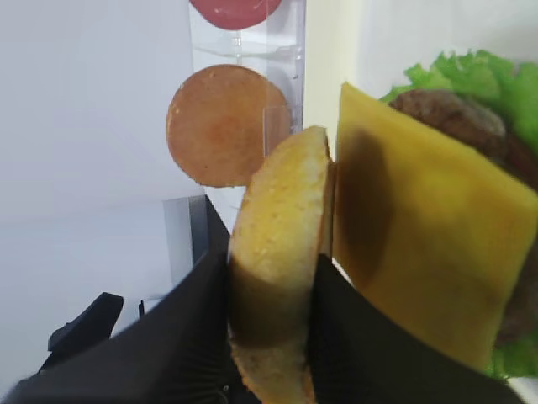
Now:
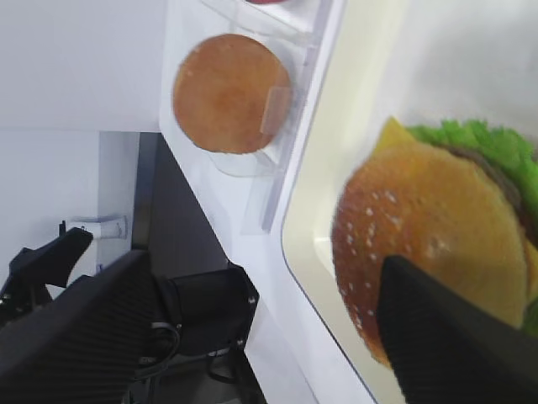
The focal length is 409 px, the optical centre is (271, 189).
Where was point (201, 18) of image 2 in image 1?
hidden
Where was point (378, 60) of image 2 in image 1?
[351, 43]
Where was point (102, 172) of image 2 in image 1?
[171, 246]
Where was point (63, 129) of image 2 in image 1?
[116, 206]
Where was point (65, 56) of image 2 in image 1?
[108, 139]
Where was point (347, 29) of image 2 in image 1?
[311, 21]
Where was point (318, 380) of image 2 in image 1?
out of view
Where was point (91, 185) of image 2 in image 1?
[163, 260]
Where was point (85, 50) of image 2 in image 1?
[125, 129]
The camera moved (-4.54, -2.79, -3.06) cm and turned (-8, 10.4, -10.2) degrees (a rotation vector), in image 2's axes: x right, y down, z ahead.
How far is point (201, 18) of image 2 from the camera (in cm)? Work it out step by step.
Same point in image 1: hidden, so can't triangulate
Estimated depth ≈ 55.3 cm
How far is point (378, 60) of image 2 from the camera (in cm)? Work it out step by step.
Same point in image 1: (351, 43)
Lens distortion: small
With the camera's turn undone = (351, 43) rotated by (8, -10.4, 10.2) degrees = (309, -9)
Parallax in x = 309 - 378 = -69 px
Pixels from centre = 309 - 271 = 38 px
Depth = (focal length × move right - pixels from centre × move ahead) / parallax = (409 × (-4.54) - 38 × (-3.06)) / (-69) = (-1856.86 - (-116.28)) / (-69) = -1740.58 / (-69) = 25.2 cm
